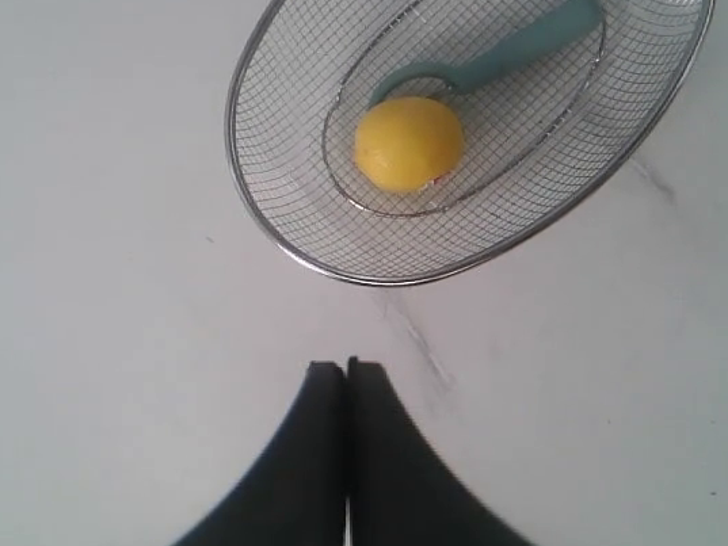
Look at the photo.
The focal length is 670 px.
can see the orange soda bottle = N
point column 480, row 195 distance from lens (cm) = 43.1
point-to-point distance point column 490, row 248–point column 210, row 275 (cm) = 19.1
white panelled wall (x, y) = Not in frame
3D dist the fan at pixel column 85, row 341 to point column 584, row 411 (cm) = Not in this picture
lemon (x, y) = column 410, row 142
